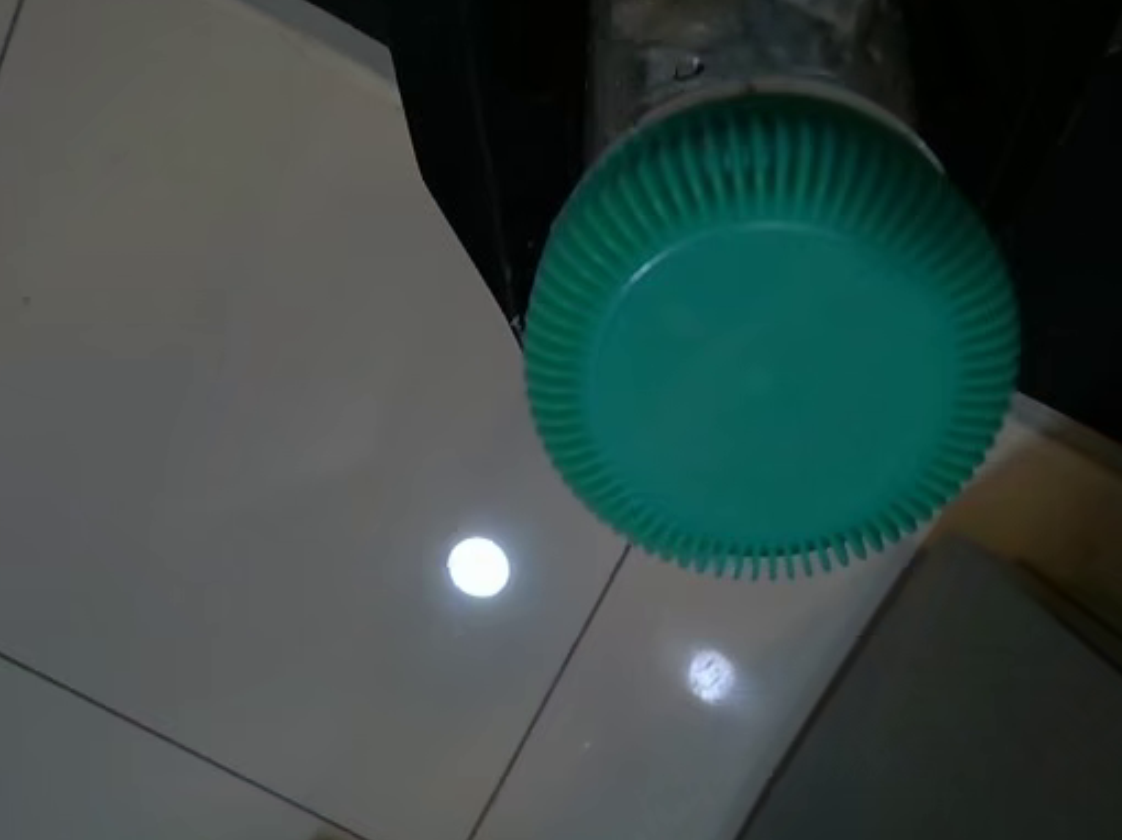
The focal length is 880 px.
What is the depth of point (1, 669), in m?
0.640
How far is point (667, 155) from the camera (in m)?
0.060
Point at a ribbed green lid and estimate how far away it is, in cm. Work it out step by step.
Position in the image: (773, 335)
Edges: (526, 335), (1015, 335)
Size in the image = 1015 - 526 = 489 px
True size ≈ 3.6 cm
Depth = focal length * true size / size in the image = 880 * 3.6 / 489 = 6.5 cm
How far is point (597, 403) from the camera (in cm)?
6.6
